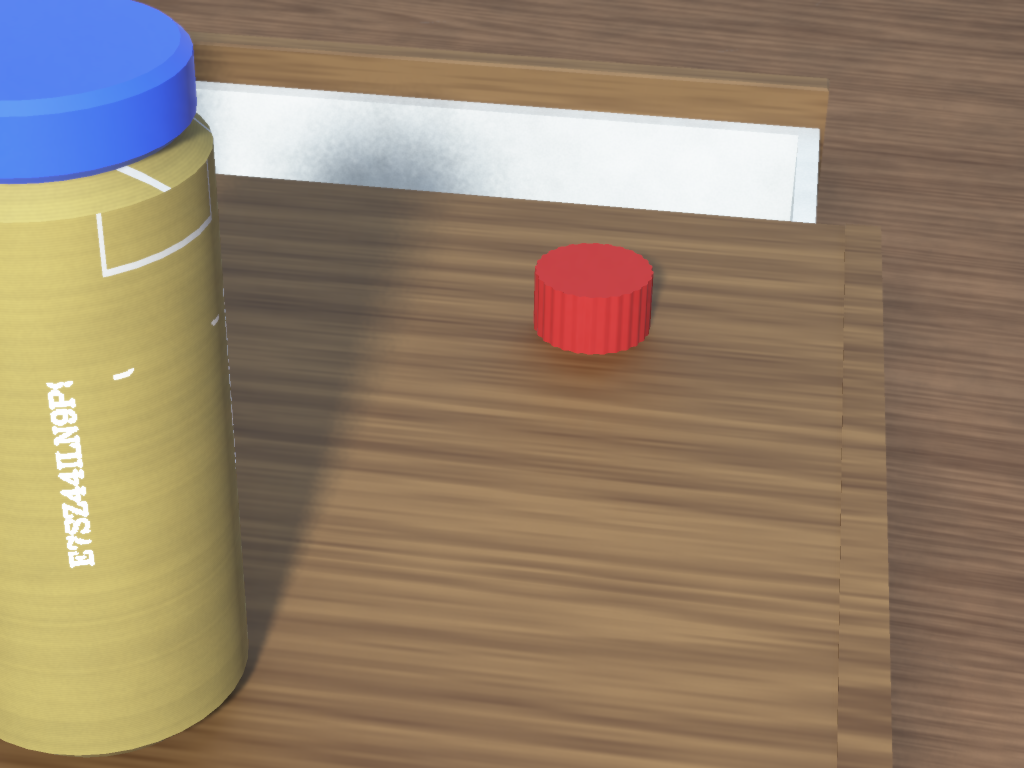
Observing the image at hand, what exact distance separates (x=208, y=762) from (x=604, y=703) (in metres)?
0.084

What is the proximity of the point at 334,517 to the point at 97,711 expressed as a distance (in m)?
0.100

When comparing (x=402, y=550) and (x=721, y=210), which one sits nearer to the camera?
(x=402, y=550)

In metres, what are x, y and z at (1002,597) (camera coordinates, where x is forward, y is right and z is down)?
(1.143, 0.294, 0.128)

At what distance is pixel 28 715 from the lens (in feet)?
1.233

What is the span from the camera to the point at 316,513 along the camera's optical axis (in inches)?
18.22

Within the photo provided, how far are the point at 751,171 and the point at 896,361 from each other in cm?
66.4

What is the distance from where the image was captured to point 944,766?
3.332 ft

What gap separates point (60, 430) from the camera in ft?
1.117

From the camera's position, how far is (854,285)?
1.860 ft

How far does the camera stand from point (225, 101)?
2.514ft

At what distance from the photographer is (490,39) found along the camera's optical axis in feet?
6.287

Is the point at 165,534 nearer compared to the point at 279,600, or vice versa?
the point at 165,534

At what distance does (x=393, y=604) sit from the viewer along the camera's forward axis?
433 millimetres

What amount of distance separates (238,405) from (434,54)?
290 millimetres

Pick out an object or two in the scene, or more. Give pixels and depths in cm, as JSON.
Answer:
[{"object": "cap", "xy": [593, 298], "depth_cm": 52.1}]

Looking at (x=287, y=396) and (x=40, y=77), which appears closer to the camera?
(x=40, y=77)

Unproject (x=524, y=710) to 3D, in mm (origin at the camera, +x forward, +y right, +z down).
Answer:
(402, 3, 69)
